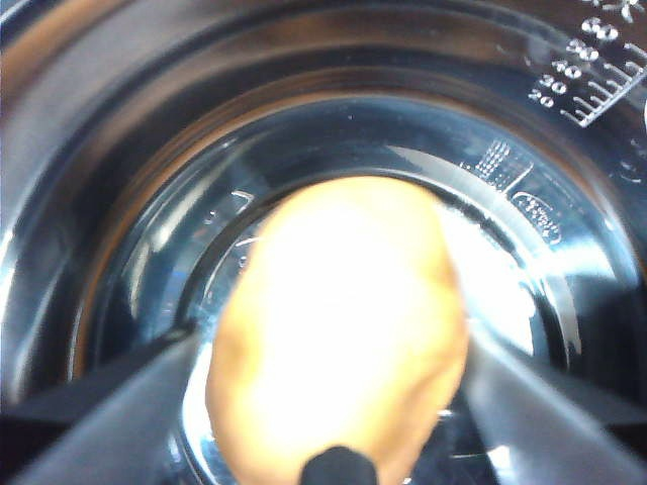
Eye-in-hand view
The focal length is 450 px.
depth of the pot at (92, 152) The camera is 5.0 inches from the pot at (92, 152).
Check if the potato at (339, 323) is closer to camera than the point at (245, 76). yes
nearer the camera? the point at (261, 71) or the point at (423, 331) Pretty sure it's the point at (423, 331).
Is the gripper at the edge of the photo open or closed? It appears to be open.
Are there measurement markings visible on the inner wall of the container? Yes, there are.
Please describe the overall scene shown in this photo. The camera looks down into a shiny, round metal pot with graduated markings on its inner wall. A yellowish, rounded object resembling a potato is in the centre, brightly lit and overexposed. Blurred grey gripper fingers are visible on the left and right near the bottom of the view.
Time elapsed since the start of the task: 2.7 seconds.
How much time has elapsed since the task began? 2.7 seconds.
